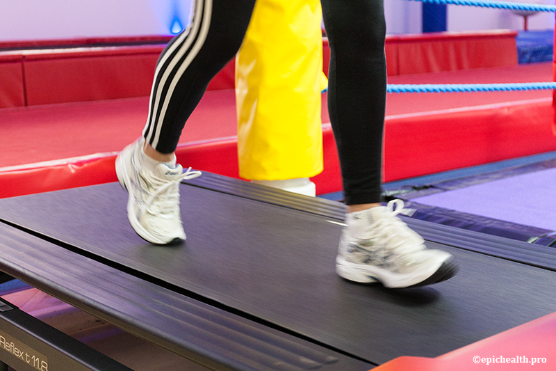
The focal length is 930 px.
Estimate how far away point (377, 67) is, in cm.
196.2
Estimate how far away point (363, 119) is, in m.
1.966
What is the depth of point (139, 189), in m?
2.280
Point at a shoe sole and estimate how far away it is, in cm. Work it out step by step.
Position in the image: (394, 278)
Endpoints: (336, 271), (454, 275)
Apparent size = sqrt((454 - 336)**2 + (275 - 271)**2) = 118 px
True size ~ 24.6 cm
Distance from the camera = focal length * true size / apparent size = 930 * 24.6 / 118 = 193.9 cm
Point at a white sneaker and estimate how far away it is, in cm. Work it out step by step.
Position in the image: (388, 251)
Endpoints: (342, 234), (455, 272)
Apparent size = sqrt((455 - 342)**2 + (272 - 234)**2) = 119 px
True size ~ 24.9 cm
Distance from the camera = focal length * true size / apparent size = 930 * 24.9 / 119 = 194.6 cm
